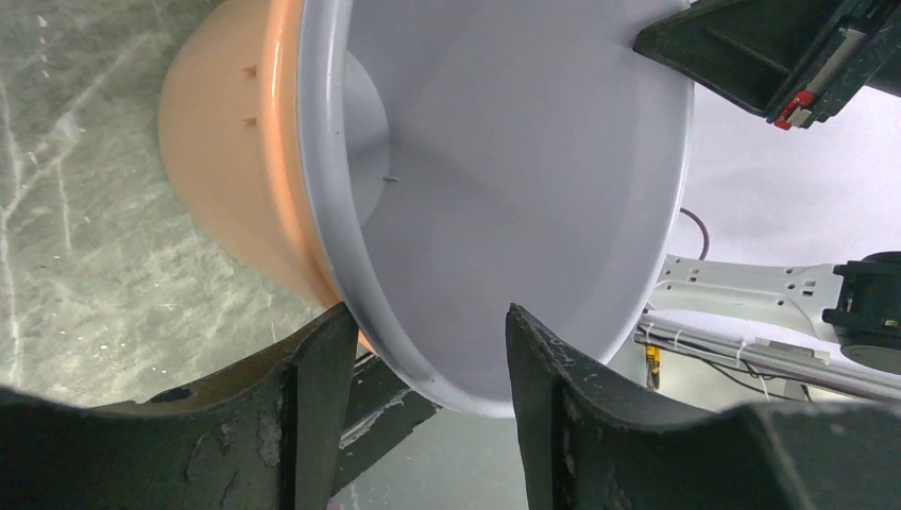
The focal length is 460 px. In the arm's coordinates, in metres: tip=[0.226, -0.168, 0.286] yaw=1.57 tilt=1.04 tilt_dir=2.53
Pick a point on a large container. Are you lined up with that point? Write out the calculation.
Large container: pixel (423, 148)
Where the gripper would land if lowered straight down: (189, 251)
Offset right in the image ≈ 0.117 m
Offset up in the image ≈ 0.076 m
Image right, in the arm's axes = (cos(yaw), sin(yaw)) = (cos(1.57), sin(1.57)) = (0.001, 1.000)
Image up, in the arm's axes = (-sin(yaw), cos(yaw)) = (-1.000, 0.001)
Move = offset right × image right + offset up × image up = 0.117 × (0.001, 1.000) + 0.076 × (-1.000, 0.001) = (-0.076, 0.117) m
Target = tip + move = (0.226, -0.168) + (-0.076, 0.117) = (0.150, -0.051) m
Distance to move = √((-0.076)² + 0.117²) = 0.140 m
Lined up (within 0.02 m)? 0.140 ≥ 0.02, so no
